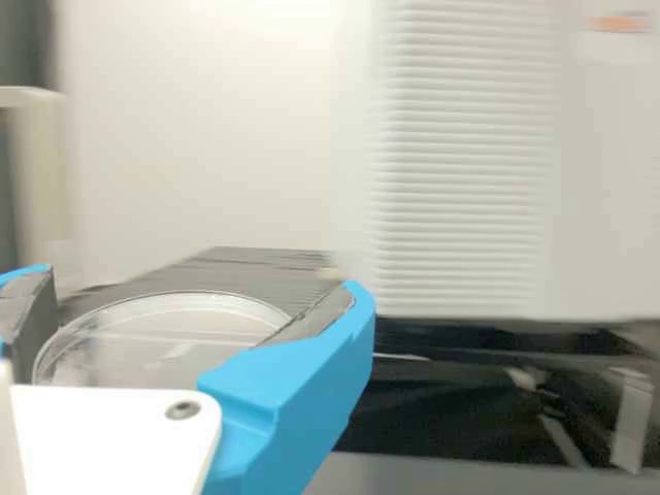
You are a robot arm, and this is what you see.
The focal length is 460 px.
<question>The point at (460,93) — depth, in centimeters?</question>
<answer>About 34.4 cm.</answer>
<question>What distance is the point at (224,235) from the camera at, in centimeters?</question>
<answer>110.0 cm.</answer>
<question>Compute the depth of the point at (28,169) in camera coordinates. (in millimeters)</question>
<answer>It's about 480 mm away.</answer>
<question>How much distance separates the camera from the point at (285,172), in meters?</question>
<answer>The camera is 1.060 m from the point at (285,172).</answer>
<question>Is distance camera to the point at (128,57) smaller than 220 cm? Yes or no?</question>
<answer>yes</answer>
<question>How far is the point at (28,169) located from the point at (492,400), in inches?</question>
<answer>Estimated: 25.5 in.</answer>
